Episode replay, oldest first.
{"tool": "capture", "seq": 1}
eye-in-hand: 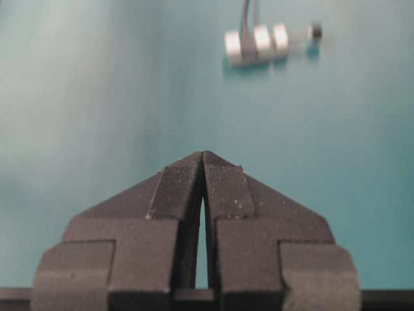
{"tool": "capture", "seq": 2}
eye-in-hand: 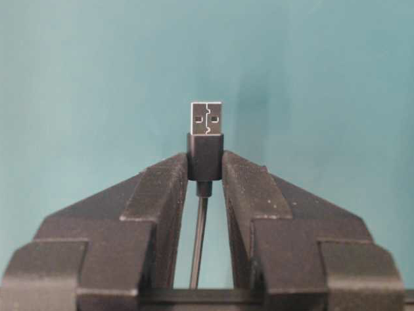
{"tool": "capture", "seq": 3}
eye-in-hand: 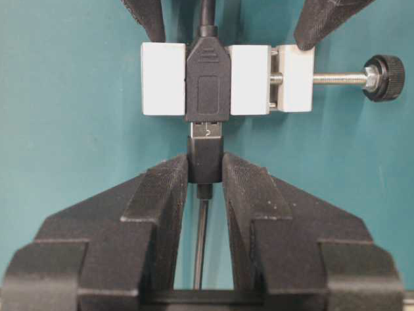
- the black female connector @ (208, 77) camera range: 0.16 m.
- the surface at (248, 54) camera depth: 0.16 m.
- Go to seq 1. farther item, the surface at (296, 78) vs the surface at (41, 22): The surface at (41, 22).
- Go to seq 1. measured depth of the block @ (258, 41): 0.45 m.
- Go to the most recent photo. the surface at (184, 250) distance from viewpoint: 0.18 m.
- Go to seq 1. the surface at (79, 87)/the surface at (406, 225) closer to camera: The surface at (406, 225).
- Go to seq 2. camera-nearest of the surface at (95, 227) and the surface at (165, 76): The surface at (95, 227).
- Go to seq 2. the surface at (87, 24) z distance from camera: 0.18 m.
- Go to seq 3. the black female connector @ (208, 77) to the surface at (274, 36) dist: 0.03 m.
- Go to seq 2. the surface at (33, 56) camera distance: 0.18 m.
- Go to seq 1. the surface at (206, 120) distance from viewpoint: 0.43 m.
